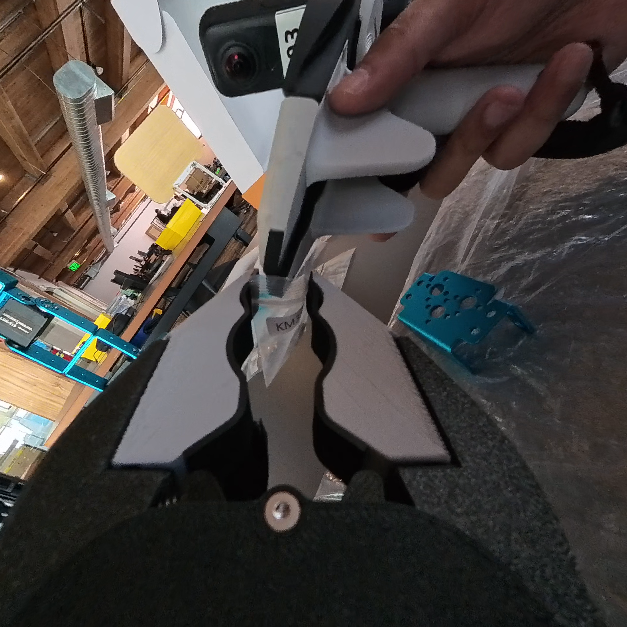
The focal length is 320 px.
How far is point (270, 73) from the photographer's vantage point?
0.195 metres

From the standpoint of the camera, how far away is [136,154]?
111.9cm

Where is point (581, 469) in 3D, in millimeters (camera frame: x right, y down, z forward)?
(90, 53, 120)

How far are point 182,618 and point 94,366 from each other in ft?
5.304

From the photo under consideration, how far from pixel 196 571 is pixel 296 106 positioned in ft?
0.431

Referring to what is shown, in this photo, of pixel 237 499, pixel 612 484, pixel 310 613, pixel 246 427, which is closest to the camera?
pixel 310 613

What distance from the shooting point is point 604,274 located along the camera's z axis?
0.149 meters

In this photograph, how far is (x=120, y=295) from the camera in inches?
156.61

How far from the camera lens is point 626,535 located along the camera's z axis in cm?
10.5

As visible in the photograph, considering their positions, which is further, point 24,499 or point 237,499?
point 237,499

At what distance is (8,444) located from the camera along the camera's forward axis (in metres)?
3.134

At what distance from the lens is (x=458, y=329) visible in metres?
0.156

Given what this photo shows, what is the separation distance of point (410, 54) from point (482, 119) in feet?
0.138

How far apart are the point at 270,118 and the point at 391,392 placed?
2.164 ft

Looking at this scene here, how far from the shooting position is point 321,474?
19.9 centimetres

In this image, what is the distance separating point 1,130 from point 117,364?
5196 mm

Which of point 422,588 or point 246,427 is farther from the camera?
point 246,427

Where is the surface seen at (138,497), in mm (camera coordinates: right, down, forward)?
(-31, 32, 55)

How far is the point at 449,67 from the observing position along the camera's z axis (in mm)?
145

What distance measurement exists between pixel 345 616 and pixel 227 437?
3.6 centimetres

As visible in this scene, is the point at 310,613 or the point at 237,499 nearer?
the point at 310,613

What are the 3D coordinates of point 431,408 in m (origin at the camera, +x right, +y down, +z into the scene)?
(0.026, 0.021, 0.076)

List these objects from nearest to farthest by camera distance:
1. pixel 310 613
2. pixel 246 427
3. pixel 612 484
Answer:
pixel 310 613 < pixel 246 427 < pixel 612 484
